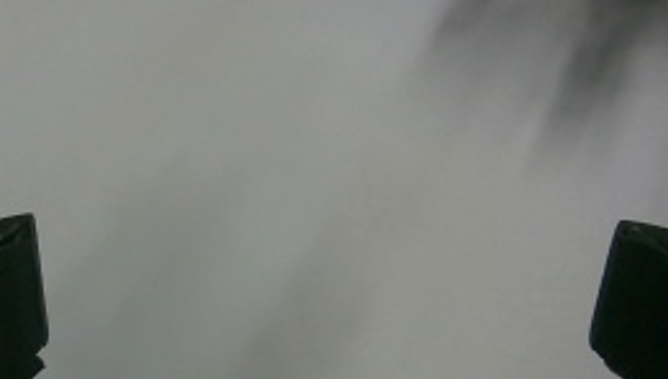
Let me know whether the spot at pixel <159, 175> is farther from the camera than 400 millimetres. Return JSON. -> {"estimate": false}
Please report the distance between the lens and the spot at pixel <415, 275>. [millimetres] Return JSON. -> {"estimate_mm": 282}
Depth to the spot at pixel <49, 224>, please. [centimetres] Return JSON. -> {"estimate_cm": 26.6}
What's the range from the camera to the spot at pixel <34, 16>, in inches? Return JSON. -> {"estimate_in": 13.3}
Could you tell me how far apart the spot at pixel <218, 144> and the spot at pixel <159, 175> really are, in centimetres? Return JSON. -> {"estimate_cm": 3.7}
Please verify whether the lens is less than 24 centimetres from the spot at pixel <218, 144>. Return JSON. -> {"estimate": false}
